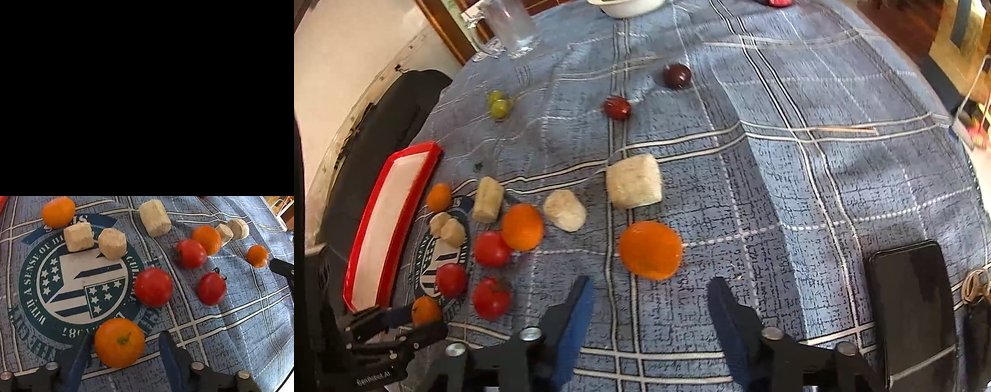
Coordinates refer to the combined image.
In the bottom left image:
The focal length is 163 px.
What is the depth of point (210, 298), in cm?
13.8
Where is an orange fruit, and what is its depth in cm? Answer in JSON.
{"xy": [120, 347], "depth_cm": 10.0}
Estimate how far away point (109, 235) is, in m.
0.14
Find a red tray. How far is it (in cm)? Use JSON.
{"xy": [0, 198], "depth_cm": 13.2}
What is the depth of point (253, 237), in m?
0.22
